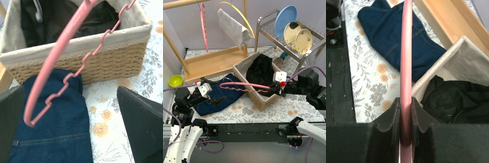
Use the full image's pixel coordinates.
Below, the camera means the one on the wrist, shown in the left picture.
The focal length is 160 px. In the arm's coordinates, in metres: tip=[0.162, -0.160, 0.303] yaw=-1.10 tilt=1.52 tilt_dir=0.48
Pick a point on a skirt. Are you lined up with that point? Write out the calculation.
Skirt: pixel (54, 133)
Going straight down, the gripper lands at: (91, 147)
Error right in the picture ≈ -0.086 m
Error up in the picture ≈ 0.030 m
Picture right, in the arm's axes = (cos(yaw), sin(yaw)) = (cos(-1.10), sin(-1.10)) = (0.454, -0.891)
Picture up, in the arm's axes = (-sin(yaw), cos(yaw)) = (0.891, 0.454)
Move = error right × picture right + error up × picture up = -0.086 × (0.454, -0.891) + 0.030 × (0.891, 0.454) = (-0.012, 0.090) m
Target = tip + move = (0.162, -0.160) + (-0.012, 0.090) = (0.150, -0.070) m
Distance to move = √((-0.012)² + 0.090²) = 0.091 m
Lined up (within 0.02 m)? 0.091 ≥ 0.02, so no
